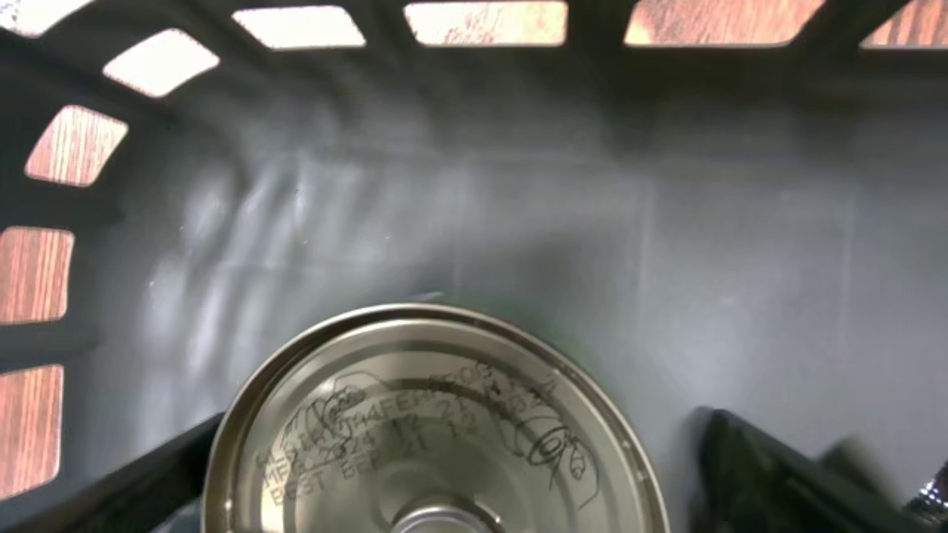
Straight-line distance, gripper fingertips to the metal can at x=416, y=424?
About 2 cm.
